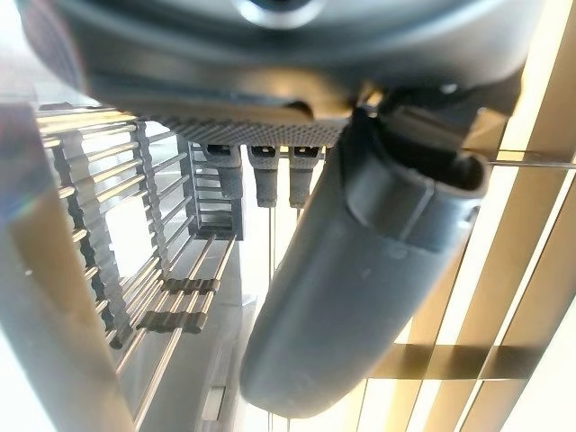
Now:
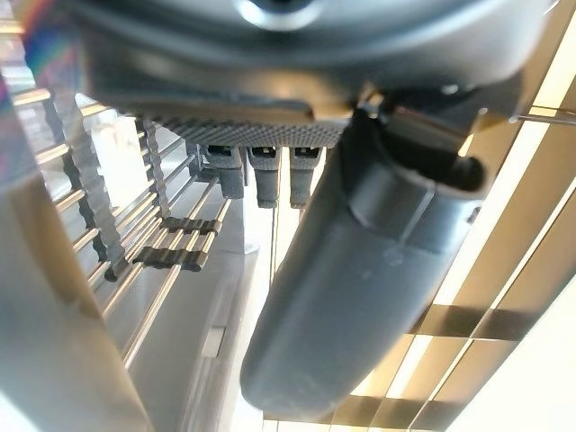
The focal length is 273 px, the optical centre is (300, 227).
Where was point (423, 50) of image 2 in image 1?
on the gripper
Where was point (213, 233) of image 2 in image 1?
[212, 292]
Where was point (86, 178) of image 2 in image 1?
[100, 255]
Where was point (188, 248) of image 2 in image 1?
[188, 310]
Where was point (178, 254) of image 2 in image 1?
[179, 317]
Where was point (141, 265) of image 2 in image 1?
[145, 330]
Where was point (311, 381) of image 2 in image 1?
moved
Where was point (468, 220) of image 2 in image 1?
on the gripper
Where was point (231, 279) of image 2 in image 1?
[230, 334]
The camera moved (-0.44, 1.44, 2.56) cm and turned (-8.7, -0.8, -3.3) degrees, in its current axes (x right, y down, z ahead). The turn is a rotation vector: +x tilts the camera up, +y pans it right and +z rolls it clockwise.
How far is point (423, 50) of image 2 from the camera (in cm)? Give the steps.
Match in image 1: it moves with the camera, so can't triangulate
Depth ≈ 4.2 cm
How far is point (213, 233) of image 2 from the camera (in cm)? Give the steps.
Match in image 1: (212, 292)
Lens distortion: small
Corrected for the turn = (212, 292) rotated by (8.7, 0.8, 3.3) degrees = (216, 244)
Parallax in y = 244 − 233 = 11 px
Pixels from centre = 244 − 227 = 17 px
Depth = (focal length × move down − pixels from centre × move ahead) / parallax = (273 × 1.44 − 17 × 2.56) / 11 = (393.12 − 43.52) / 11 = 349.6 / 11 = 31.8 cm
